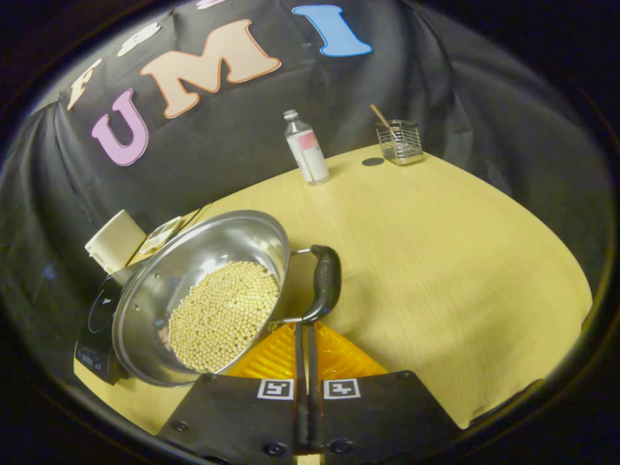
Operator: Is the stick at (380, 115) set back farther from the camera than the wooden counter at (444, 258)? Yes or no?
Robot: Yes.
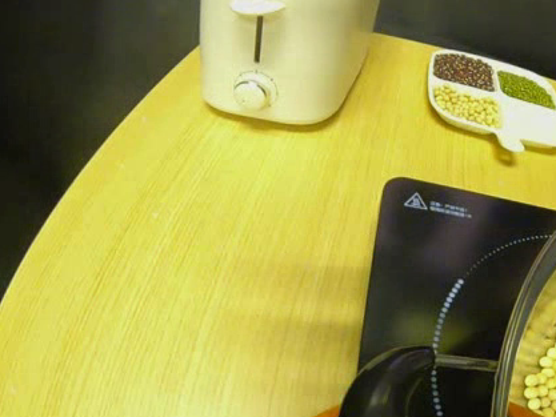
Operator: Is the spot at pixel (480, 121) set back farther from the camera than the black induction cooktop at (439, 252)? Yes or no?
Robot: Yes.
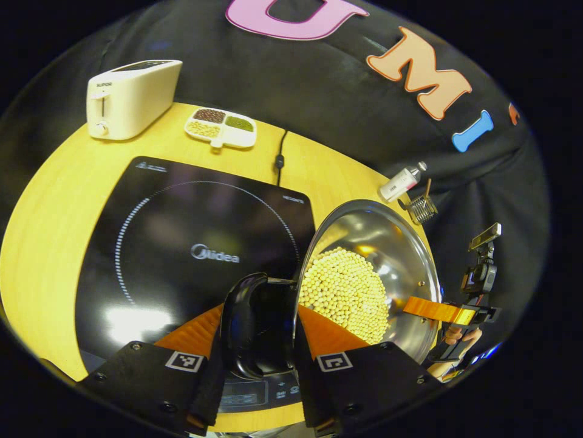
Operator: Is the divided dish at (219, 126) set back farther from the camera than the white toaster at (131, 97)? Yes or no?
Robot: Yes.
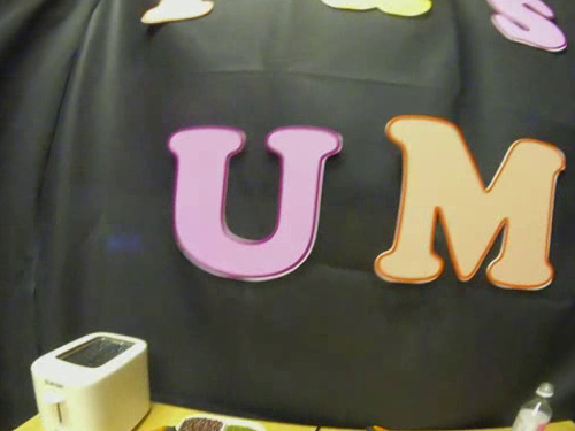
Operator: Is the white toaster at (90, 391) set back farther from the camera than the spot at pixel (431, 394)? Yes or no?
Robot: No.
